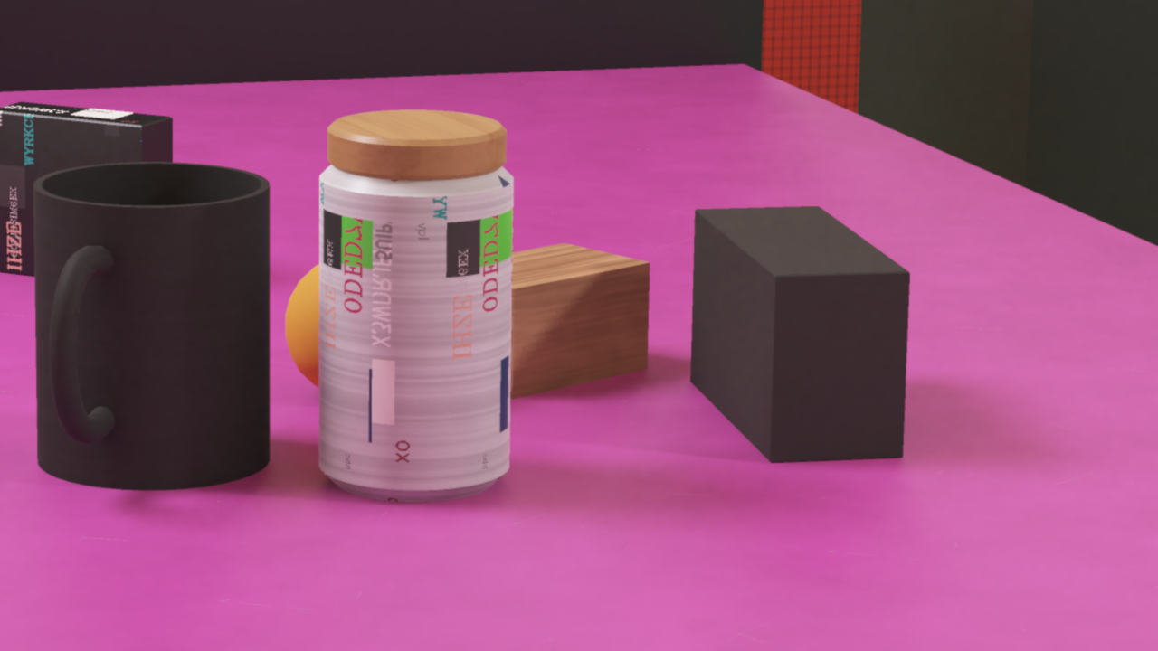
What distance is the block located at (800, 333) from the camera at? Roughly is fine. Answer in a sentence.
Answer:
The photo places the block located at (800, 333) at a depth of 1.4 m.
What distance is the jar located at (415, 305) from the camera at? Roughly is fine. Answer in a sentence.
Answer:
The photo places the jar located at (415, 305) at a depth of 1.4 m.
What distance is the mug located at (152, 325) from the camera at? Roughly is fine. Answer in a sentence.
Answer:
The photo places the mug located at (152, 325) at a depth of 1.4 m.
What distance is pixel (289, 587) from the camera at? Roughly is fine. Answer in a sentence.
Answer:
The photo places pixel (289, 587) at a depth of 1.3 m.
